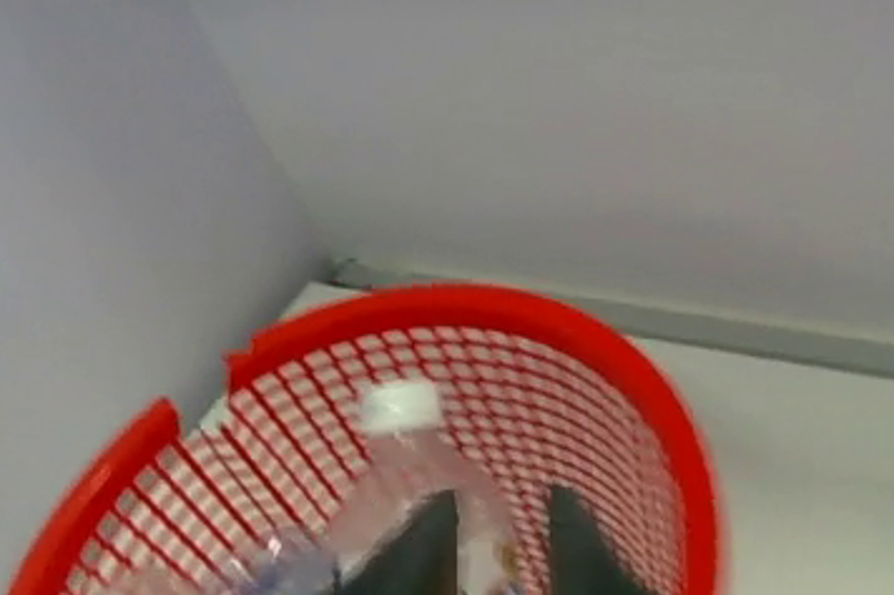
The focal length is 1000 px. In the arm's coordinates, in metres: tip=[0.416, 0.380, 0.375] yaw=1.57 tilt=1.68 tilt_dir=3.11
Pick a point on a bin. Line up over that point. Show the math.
Bin: at (689, 468)
Spot straight below the gripper: below the image
Error right in the image ≈ 0.018 m
Error up in the image ≈ 0.111 m
Image right, in the arm's axes = (cos(yaw), sin(yaw)) = (cos(1.57), sin(1.57)) = (0.001, 1.000)
Image up, in the arm's axes = (-sin(yaw), cos(yaw)) = (-1.000, 0.001)
Move = error right * image right + error up * image up = 0.018 * (0.001, 1.000) + 0.111 * (-1.000, 0.001) = (-0.111, 0.018) m
Target = tip + move = (0.416, 0.380) + (-0.111, 0.018) = (0.305, 0.398) m
Length of the move = sqrt((-0.111)^2 + 0.018^2) = 0.112 m
Lined up to begin with (within 0.02 m)? 0.112 >= 0.02, so no
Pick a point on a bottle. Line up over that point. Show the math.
Bottle: at (403, 418)
Spot straight below the gripper: below the image
Error right in the image ≈ -0.085 m
Error up in the image ≈ 0.167 m
Image right, in the arm's axes = (cos(yaw), sin(yaw)) = (cos(1.57), sin(1.57)) = (0.001, 1.000)
Image up, in the arm's axes = (-sin(yaw), cos(yaw)) = (-1.000, 0.001)
Move = error right * image right + error up * image up = -0.085 * (0.001, 1.000) + 0.167 * (-1.000, 0.001) = (-0.167, -0.085) m
Target = tip + move = (0.416, 0.380) + (-0.167, -0.085) = (0.249, 0.295) m
Length of the move = sqrt((-0.167)^2 + (-0.085)^2) = 0.187 m
Lined up to begin with (within 0.02 m)? 0.187 >= 0.02, so no
